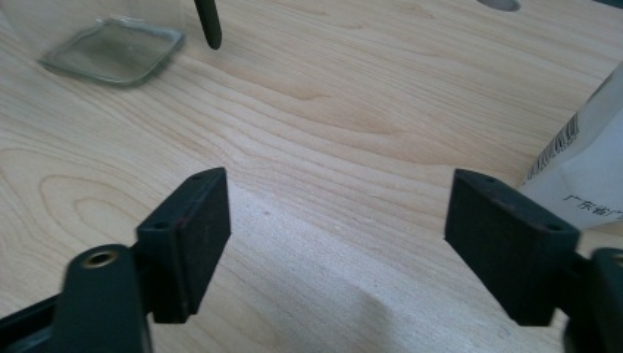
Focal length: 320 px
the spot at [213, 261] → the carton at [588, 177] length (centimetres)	14.6
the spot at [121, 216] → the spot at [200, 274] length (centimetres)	8.0
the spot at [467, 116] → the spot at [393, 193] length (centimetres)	8.7
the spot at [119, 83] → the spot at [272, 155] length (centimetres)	10.4
